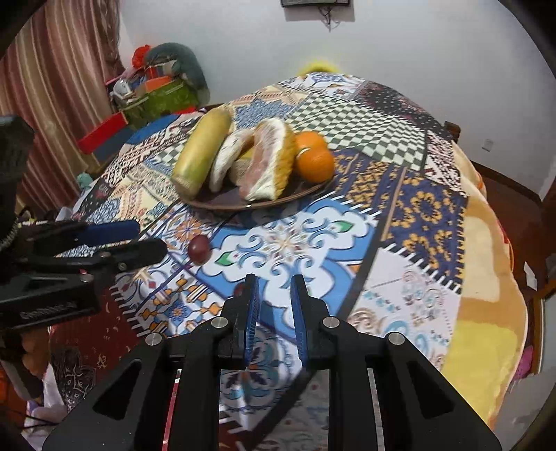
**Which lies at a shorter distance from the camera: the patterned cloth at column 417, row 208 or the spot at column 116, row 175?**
The patterned cloth at column 417, row 208.

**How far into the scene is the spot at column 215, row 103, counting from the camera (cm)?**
148.4cm.

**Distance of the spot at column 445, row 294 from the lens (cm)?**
13.2cm.

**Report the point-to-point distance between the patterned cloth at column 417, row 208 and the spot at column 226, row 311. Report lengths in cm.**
21.1cm.

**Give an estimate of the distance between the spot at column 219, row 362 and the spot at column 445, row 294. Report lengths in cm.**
17.9cm.

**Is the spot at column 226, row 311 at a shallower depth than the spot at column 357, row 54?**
Yes.

